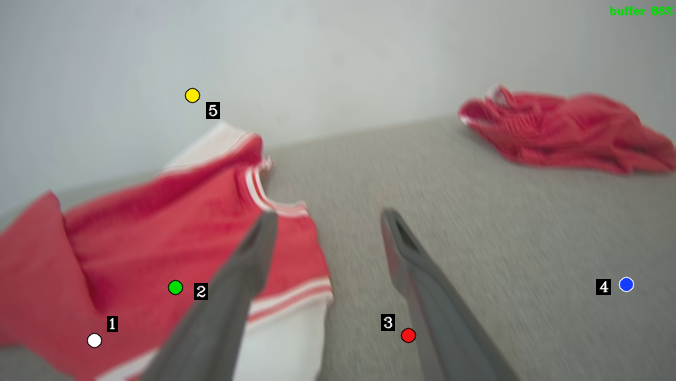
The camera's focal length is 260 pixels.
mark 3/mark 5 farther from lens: Mark 5
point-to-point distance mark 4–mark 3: 141 mm
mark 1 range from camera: 148 mm
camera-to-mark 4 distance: 147 mm
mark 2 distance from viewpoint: 184 mm
